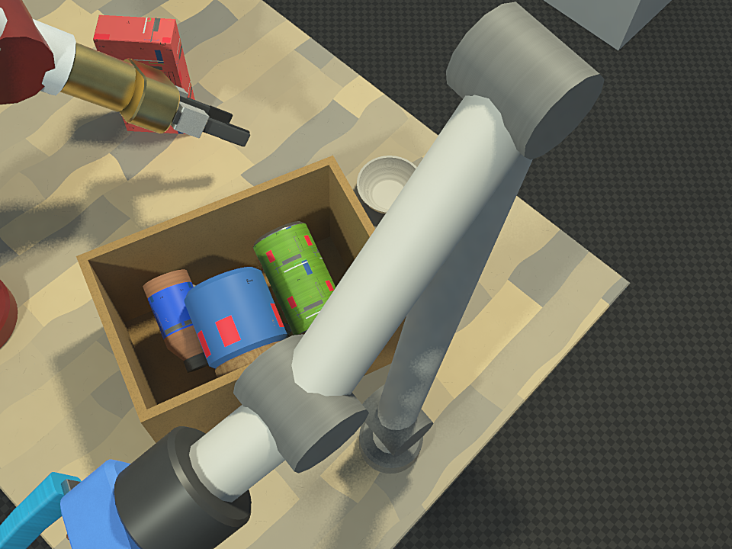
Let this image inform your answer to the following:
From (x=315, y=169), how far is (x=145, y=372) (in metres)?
0.320

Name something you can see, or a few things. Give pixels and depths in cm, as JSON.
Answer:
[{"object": "bowl", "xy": [383, 181], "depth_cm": 112.5}, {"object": "can", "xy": [295, 273], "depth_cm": 91.4}]

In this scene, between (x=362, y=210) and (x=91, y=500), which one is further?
(x=362, y=210)

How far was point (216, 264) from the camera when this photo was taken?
3.311 feet

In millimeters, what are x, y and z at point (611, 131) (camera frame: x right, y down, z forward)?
(608, -354, 2057)

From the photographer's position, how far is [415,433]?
848 mm

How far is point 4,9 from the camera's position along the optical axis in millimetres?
800

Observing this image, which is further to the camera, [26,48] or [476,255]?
[26,48]

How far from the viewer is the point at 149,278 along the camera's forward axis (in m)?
0.964

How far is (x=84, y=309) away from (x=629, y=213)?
135.1 centimetres

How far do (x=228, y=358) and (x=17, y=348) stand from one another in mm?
327

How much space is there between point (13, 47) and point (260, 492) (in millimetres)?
532

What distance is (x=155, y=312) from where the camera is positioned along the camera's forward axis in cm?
90.5

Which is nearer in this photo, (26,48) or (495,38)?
(495,38)

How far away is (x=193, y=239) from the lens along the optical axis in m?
0.937

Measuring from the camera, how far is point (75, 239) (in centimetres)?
107.6

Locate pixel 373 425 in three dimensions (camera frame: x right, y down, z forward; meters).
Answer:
(0.008, 0.158, 0.864)

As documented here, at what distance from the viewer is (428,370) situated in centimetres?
71.7
